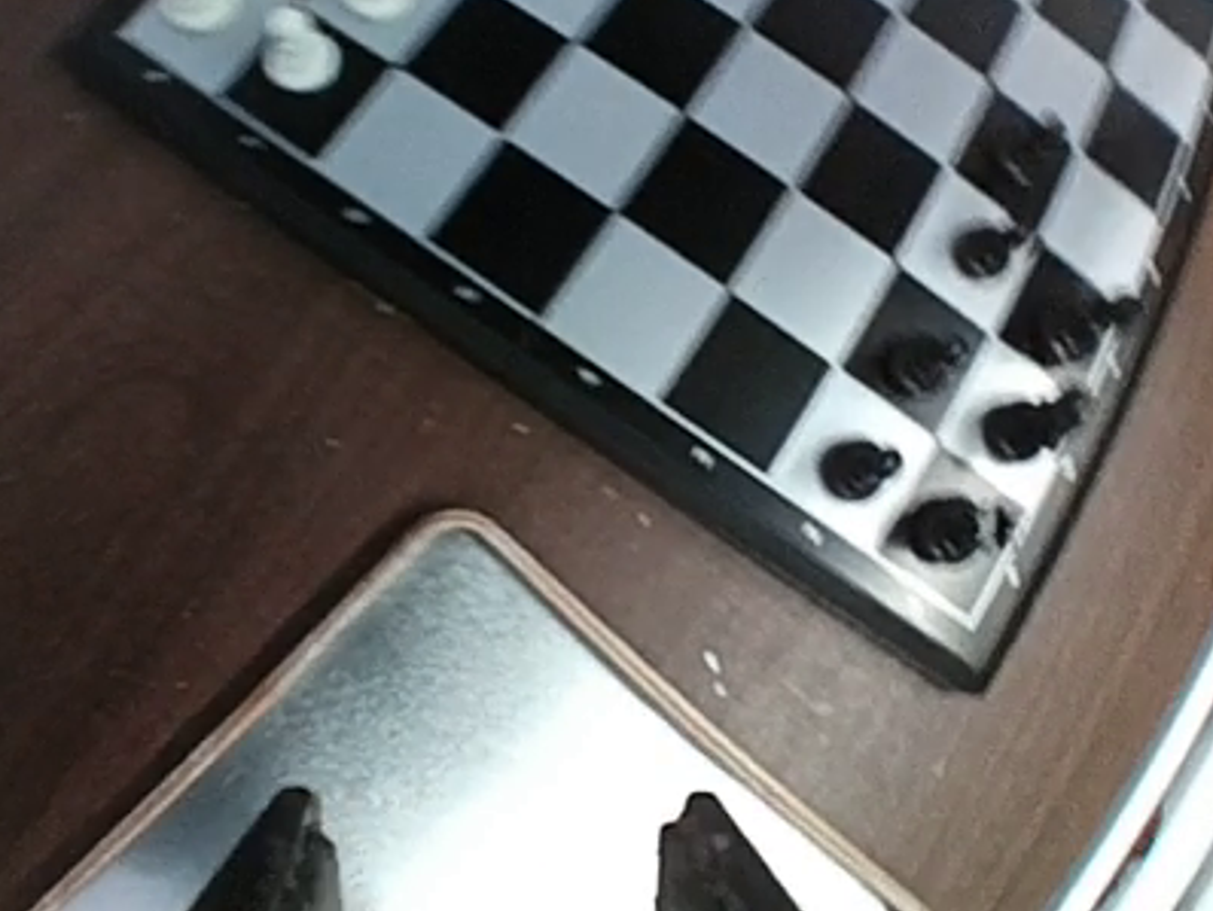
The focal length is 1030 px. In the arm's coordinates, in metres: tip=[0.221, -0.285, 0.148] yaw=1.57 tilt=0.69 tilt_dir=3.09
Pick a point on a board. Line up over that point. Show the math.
Board: pixel (675, 141)
Going straight down, the gripper lands at: (476, 693)
Error right in the image: about 0.047 m
Error up in the image: about 0.129 m
Image right, in the arm's axes = (cos(yaw), sin(yaw)) = (cos(1.57), sin(1.57)) = (0.001, 1.000)
Image up, in the arm's axes = (-sin(yaw), cos(yaw)) = (-1.000, 0.001)
Move = error right * image right + error up * image up = 0.047 * (0.001, 1.000) + 0.129 * (-1.000, 0.001) = (-0.129, 0.047) m
New position = tip + move = (0.221, -0.285) + (-0.129, 0.047) = (0.092, -0.238) m
Length of the move = sqrt((-0.129)^2 + 0.047^2) = 0.137 m
Lined up before moving (within 0.02 m)? 0.137 >= 0.02, so no
